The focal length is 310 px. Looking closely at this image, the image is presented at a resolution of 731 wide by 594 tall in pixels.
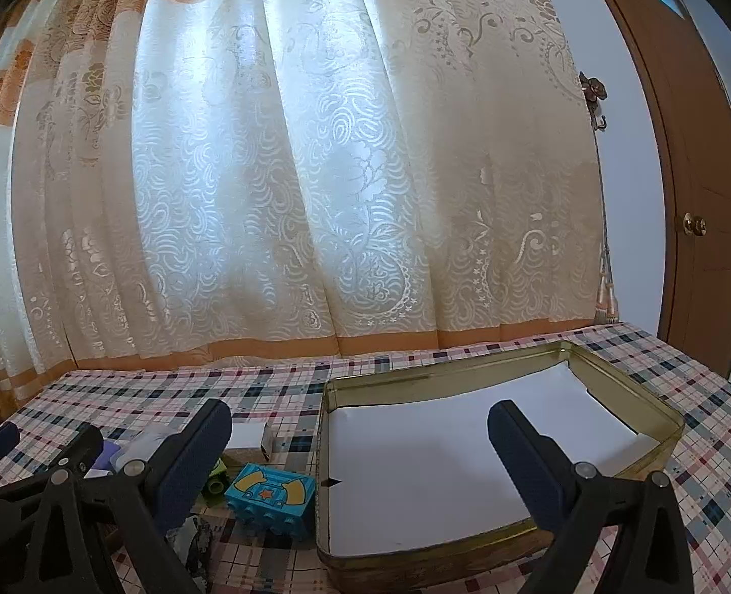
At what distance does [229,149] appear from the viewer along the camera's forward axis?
380 mm

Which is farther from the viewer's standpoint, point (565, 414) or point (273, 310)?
point (273, 310)

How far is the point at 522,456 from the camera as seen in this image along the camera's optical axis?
74mm

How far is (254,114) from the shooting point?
1.134 feet

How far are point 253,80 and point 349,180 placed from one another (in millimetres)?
205

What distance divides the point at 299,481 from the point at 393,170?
1.173ft

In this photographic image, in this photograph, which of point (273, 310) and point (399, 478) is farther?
point (273, 310)

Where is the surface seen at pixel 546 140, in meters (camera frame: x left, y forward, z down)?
(-0.266, 0.358, -0.233)

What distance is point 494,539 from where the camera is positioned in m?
0.109

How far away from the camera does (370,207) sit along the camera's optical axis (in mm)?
393

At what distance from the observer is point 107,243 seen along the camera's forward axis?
15.22 inches

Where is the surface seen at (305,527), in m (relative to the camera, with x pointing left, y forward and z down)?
(0.039, 0.160, 0.151)

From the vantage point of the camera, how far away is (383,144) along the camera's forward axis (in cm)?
36.5

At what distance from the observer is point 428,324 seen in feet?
1.473

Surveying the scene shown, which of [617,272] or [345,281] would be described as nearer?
[345,281]

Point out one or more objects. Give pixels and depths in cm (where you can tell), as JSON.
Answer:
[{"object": "gold tin box", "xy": [629, 384]}, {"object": "brown door", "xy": [694, 217]}, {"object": "patterned curtain", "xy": [305, 192], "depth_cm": 40.1}, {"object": "blue printed brick", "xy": [272, 498], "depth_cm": 17.2}]

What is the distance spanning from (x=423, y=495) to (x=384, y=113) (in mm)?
416

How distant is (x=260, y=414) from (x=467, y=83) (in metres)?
0.509
